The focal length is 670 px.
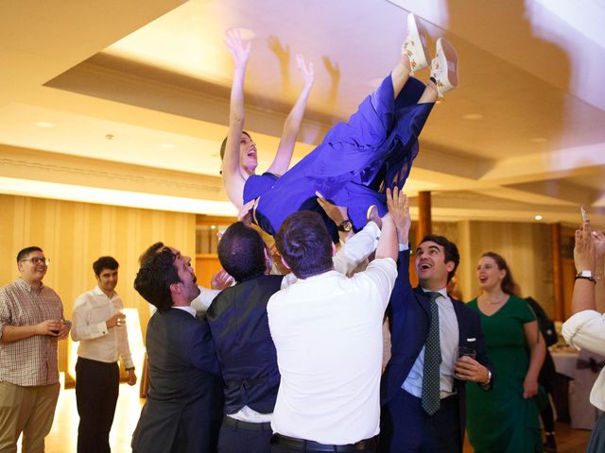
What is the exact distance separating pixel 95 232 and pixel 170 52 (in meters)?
6.59

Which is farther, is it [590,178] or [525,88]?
[590,178]

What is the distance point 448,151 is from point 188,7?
514cm

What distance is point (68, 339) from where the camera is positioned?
10383 millimetres

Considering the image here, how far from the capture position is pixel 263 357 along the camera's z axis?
7.82ft

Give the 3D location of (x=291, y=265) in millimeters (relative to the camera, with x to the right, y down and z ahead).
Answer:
(-33, 119, 2031)

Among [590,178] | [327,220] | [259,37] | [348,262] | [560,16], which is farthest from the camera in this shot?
[590,178]

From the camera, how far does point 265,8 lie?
416 cm

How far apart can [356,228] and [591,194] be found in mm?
10583

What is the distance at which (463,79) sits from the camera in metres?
5.61

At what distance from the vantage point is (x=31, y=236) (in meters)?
10.2

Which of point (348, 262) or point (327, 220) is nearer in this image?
point (348, 262)

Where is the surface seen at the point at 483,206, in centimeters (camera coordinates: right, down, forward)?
(338, -38, 1251)

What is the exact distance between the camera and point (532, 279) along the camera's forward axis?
1480 centimetres

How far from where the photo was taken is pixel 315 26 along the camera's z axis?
175 inches

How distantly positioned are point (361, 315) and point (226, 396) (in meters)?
0.79

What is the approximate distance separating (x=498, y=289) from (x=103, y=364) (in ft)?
9.48

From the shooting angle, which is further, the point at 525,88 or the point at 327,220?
the point at 525,88

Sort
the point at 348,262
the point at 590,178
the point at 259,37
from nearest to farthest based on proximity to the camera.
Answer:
the point at 348,262, the point at 259,37, the point at 590,178

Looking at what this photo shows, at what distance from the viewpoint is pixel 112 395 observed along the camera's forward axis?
16.4 ft

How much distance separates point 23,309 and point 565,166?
6.68m

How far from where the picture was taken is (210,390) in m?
2.66

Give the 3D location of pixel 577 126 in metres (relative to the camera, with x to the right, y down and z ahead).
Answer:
(2.99, -1.09, 7.30)
